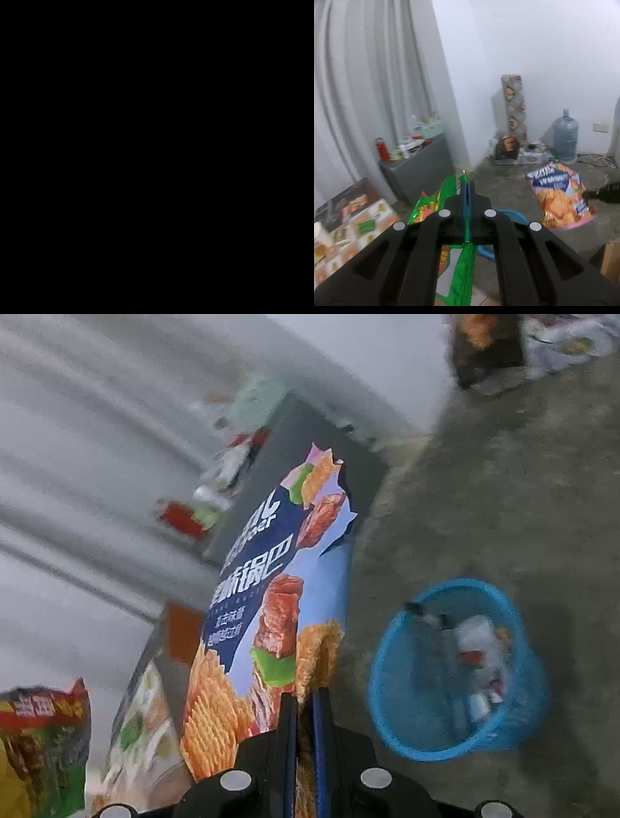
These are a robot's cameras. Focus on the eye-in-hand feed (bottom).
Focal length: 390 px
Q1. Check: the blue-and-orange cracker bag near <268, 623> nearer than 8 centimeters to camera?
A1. no

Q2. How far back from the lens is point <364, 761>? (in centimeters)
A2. about 8.4 centimeters

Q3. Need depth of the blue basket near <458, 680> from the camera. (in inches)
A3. about 20.6 inches

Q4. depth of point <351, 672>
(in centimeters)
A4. about 91.4 centimeters

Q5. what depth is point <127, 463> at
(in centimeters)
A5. about 122.9 centimeters

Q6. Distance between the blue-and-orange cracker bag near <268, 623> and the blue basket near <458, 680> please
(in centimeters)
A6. about 46.5 centimeters

